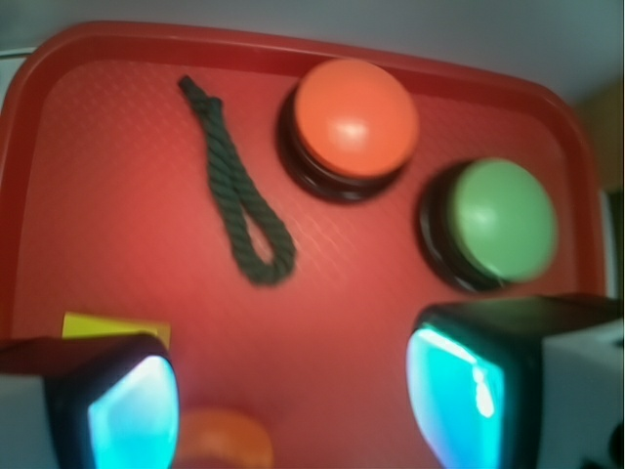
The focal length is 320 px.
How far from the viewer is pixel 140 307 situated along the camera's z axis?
0.178 meters

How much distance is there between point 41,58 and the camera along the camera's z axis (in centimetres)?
18.0

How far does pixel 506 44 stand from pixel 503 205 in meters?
0.118

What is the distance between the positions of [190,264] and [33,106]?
0.138 m

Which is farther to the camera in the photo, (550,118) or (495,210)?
(550,118)

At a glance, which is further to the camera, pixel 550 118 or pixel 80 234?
pixel 550 118

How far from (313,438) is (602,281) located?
230 mm

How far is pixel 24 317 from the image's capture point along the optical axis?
0.168 m

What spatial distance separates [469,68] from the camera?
22.1 centimetres

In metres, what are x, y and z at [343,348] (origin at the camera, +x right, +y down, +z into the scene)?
(0.028, 0.065, 0.191)

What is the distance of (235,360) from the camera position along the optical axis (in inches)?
7.13

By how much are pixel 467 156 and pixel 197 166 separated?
0.601ft

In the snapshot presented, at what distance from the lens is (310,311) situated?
19.1 cm

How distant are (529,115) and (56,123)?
33.4cm

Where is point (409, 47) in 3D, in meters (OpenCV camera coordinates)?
(0.077, -0.131, 0.212)

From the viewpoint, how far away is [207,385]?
0.177 metres

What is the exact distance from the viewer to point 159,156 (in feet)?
0.633

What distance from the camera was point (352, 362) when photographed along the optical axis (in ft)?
0.624

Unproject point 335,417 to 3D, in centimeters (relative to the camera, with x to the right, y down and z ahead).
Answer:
(2.3, 10.4, 18.4)

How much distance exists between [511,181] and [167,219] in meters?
0.205
